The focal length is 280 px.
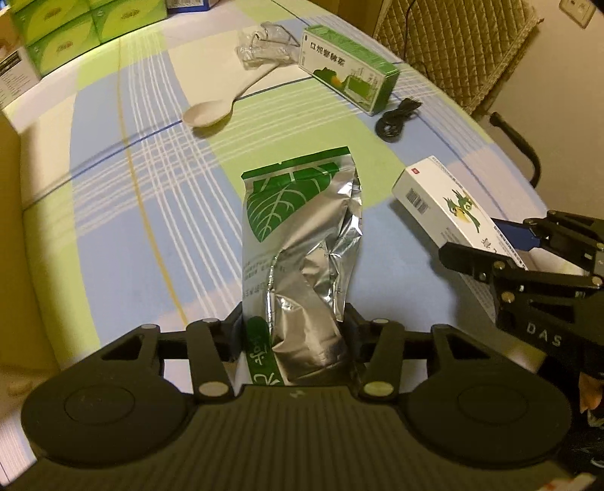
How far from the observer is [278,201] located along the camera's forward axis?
14.1cm

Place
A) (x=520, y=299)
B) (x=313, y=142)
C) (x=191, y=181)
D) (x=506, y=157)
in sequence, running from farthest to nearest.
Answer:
1. (x=506, y=157)
2. (x=313, y=142)
3. (x=191, y=181)
4. (x=520, y=299)

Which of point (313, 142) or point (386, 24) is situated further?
point (386, 24)

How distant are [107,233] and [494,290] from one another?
269mm

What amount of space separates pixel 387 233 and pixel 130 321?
198 mm

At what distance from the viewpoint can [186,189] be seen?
0.694 feet

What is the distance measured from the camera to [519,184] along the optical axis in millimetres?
251

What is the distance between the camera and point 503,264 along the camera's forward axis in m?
0.125

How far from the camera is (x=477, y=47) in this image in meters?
0.470

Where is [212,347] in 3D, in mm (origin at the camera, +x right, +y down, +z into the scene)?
(-26, 33, 80)

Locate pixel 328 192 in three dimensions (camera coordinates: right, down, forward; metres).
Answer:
(0.016, -0.024, 0.140)

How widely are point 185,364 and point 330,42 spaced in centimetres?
30.7

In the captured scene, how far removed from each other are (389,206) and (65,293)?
0.271 metres

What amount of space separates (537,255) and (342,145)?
0.235m

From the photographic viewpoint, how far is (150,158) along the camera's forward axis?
22.2cm

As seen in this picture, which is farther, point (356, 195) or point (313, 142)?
point (313, 142)

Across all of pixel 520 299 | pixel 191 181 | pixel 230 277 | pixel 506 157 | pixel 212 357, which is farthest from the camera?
pixel 506 157

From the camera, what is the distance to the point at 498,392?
4.8 cm

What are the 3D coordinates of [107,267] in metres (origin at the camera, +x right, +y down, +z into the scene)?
(-0.143, 0.021, 0.178)

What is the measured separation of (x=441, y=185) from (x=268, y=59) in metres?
0.247

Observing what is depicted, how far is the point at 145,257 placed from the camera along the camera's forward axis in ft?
0.605

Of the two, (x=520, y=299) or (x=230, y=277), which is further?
(x=230, y=277)

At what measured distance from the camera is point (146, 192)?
20.7 centimetres
